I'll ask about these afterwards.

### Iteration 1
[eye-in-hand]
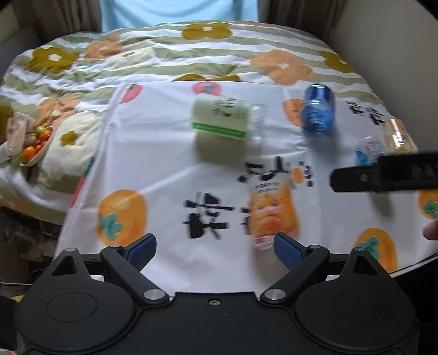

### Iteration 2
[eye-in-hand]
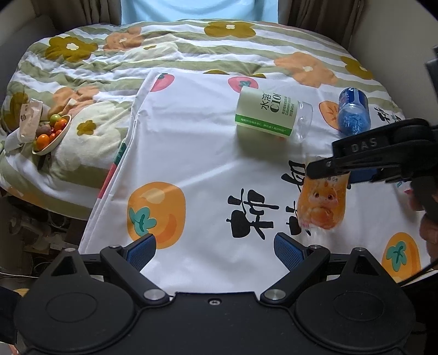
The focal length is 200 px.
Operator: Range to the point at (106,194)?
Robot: 8.3 inches
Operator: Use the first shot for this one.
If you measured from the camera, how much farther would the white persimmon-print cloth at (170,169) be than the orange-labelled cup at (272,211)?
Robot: 3.3 inches
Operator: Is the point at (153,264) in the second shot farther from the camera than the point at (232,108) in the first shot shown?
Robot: No
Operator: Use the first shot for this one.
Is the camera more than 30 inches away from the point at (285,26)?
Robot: Yes
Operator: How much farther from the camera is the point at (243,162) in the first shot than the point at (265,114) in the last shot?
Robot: 1.7 inches
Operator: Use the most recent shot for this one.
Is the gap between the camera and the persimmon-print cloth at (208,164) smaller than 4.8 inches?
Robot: No
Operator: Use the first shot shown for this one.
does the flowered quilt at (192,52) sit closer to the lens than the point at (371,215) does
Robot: No
